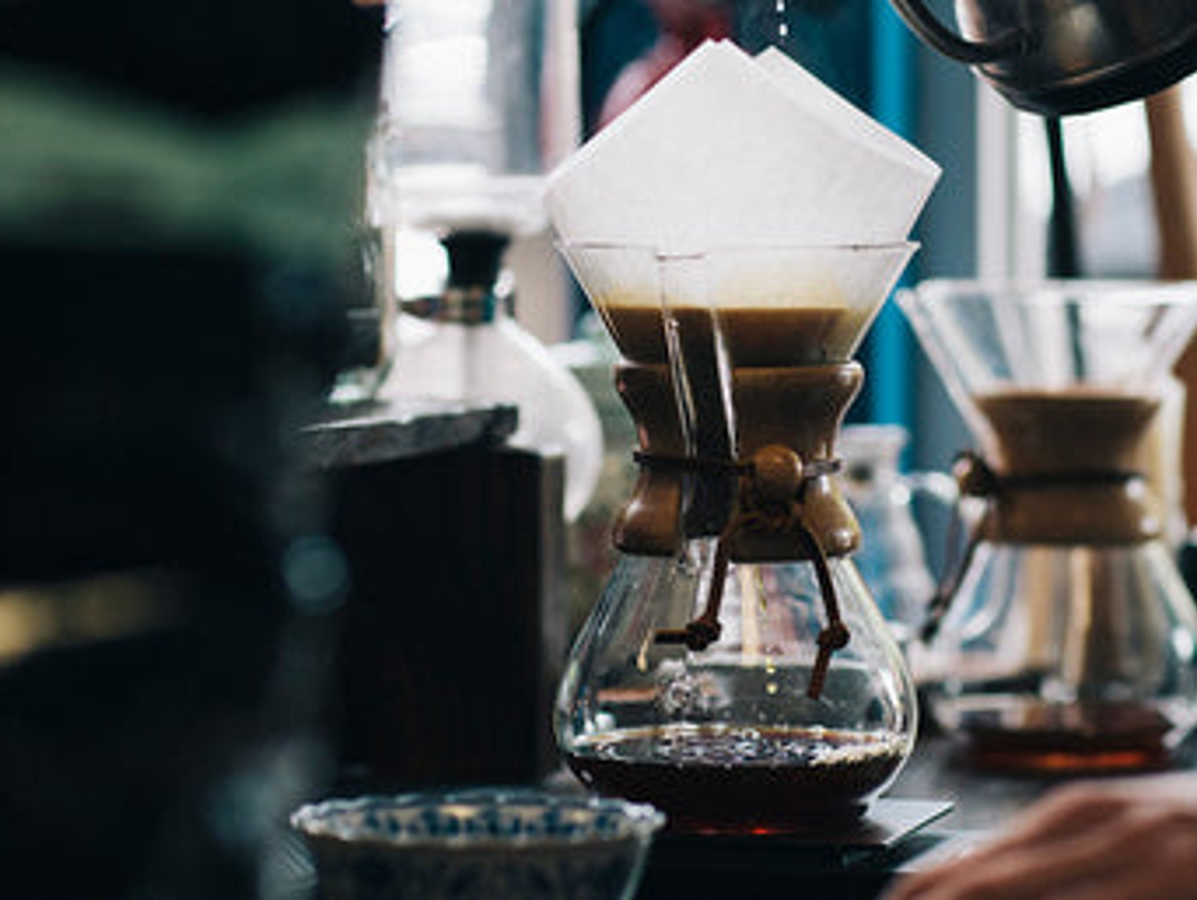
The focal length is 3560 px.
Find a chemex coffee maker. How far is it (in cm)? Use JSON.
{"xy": [736, 450], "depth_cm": 130.5}
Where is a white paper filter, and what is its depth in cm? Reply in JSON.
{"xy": [740, 166], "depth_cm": 130.7}
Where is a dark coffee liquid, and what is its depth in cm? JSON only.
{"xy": [740, 775], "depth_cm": 128.2}
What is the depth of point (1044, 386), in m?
1.638
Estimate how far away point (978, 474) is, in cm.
163.8
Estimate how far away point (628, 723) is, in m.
1.311
